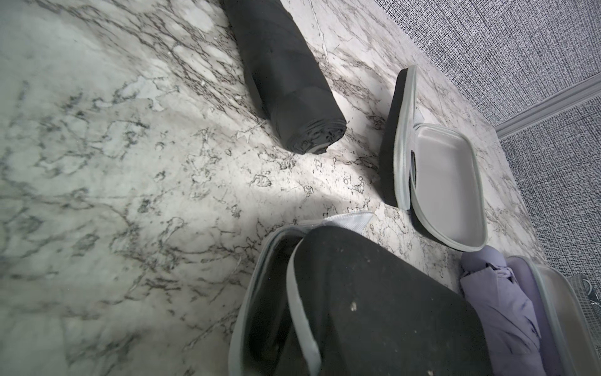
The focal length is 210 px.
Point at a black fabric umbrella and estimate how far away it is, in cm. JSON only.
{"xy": [291, 93], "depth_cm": 14.0}
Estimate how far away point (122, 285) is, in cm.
8.8
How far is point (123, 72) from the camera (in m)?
0.114
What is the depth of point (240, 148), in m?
0.138
